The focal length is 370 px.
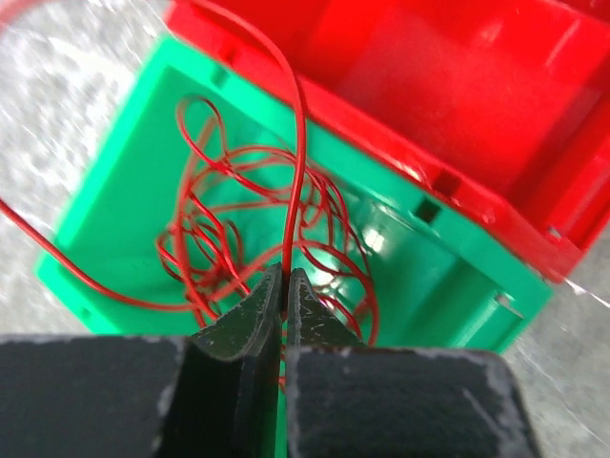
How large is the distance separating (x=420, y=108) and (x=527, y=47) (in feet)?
0.176

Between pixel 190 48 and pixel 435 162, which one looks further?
pixel 190 48

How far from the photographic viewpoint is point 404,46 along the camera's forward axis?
189 millimetres

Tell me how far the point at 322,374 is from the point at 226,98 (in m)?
0.124

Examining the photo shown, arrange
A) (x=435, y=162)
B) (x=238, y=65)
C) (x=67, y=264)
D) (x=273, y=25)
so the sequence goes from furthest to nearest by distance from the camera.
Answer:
1. (x=273, y=25)
2. (x=67, y=264)
3. (x=238, y=65)
4. (x=435, y=162)

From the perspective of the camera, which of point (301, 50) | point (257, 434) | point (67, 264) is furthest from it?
point (301, 50)

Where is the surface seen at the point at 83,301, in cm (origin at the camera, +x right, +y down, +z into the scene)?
(-9.3, 2.9, 15.6)

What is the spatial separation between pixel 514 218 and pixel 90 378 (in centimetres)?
11.6

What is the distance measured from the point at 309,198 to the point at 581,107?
131 mm

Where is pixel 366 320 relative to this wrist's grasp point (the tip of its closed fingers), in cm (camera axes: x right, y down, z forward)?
(3.8, 2.8, 4.3)

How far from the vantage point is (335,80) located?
0.654 ft

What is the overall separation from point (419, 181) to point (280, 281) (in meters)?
0.055

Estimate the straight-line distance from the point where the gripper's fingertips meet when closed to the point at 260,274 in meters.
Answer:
0.061

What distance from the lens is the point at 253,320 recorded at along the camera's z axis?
0.091 m

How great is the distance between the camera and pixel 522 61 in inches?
6.79

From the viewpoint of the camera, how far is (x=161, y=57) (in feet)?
0.479

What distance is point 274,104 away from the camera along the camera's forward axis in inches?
5.10

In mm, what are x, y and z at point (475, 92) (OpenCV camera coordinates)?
(83, -67, 179)

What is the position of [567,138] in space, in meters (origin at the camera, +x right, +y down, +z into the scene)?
(0.118, -0.042, 0.166)

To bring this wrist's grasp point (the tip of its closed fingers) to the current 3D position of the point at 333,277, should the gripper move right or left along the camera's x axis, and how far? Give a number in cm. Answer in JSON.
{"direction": "right", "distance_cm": 2.1}

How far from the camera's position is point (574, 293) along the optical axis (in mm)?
168

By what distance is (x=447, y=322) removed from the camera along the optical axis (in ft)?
0.511

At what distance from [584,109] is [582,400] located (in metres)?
0.131

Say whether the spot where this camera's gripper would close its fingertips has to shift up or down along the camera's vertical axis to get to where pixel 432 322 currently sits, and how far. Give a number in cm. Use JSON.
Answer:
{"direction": "down", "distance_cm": 2.5}

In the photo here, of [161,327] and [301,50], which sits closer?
[161,327]

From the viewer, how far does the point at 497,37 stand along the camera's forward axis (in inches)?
6.93
